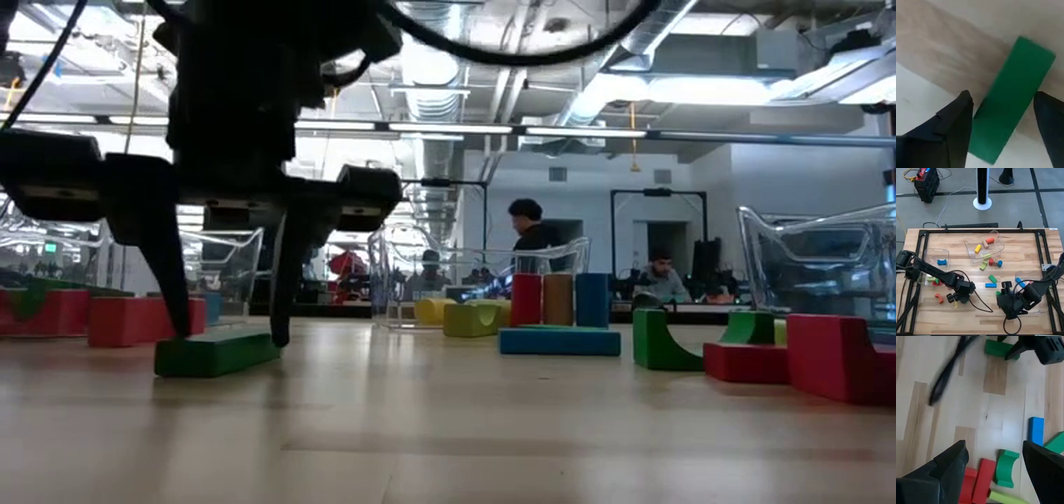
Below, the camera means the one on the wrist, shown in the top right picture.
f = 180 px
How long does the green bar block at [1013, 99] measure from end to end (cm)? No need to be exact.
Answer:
Roughly 7 centimetres
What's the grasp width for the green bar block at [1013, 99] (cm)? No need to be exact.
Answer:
Roughly 2 centimetres
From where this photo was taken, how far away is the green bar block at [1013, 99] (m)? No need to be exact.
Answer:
Roughly 0.10 metres
